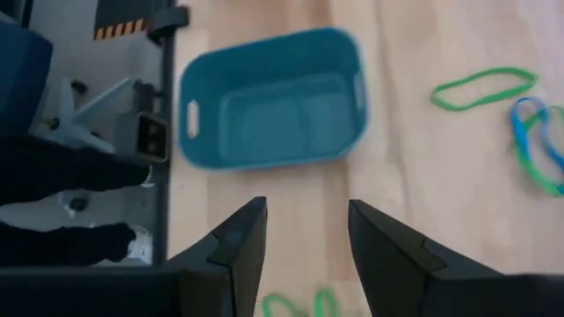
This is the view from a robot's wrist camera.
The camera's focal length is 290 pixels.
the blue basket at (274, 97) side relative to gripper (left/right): Left
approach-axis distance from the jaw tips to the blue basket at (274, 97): 19.5 centimeters
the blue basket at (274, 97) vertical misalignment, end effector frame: 1.4 centimeters up
